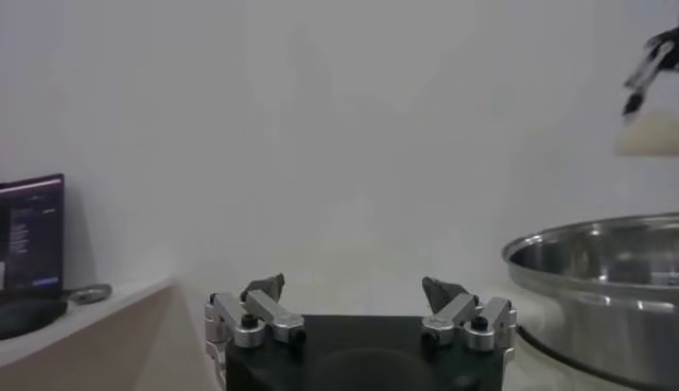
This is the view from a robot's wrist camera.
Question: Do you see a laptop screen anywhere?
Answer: Yes

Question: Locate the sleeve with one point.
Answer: Can't see any sleeve

